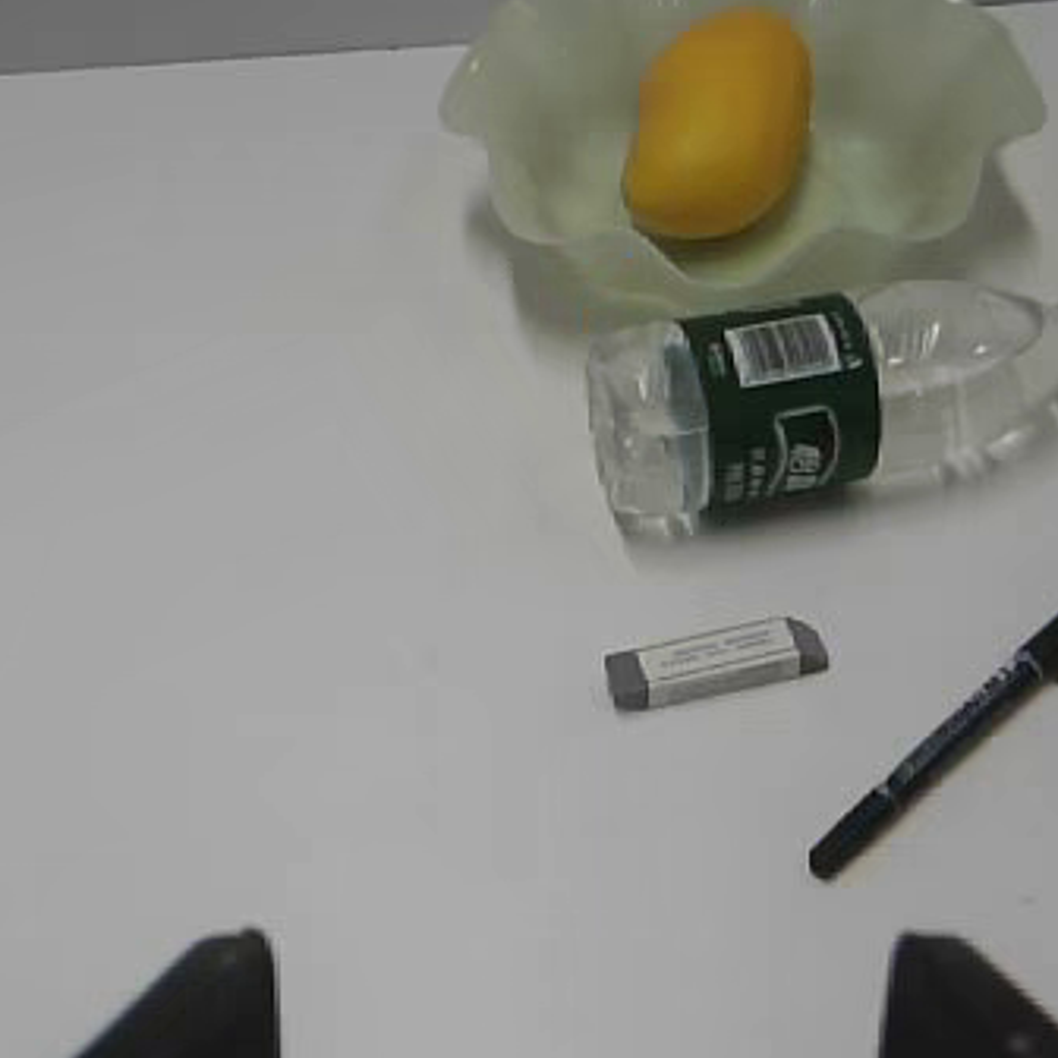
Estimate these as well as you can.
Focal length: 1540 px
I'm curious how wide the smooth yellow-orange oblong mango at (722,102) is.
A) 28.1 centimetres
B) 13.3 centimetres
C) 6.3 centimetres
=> C
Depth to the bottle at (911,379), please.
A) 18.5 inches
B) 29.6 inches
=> A
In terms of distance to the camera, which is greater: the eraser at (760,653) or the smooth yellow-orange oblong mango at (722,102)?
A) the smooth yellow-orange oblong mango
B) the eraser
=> A
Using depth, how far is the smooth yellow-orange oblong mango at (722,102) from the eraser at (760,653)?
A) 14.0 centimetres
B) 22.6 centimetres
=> B
